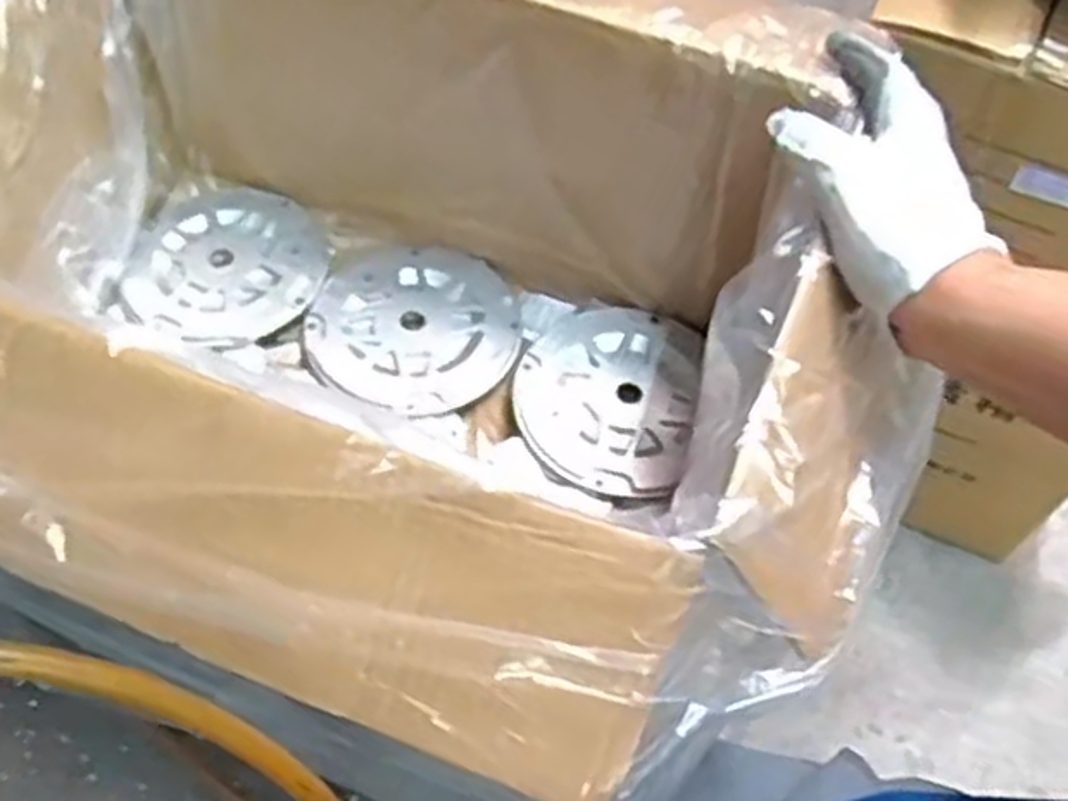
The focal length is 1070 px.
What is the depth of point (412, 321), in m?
0.692
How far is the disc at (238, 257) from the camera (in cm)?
71.9
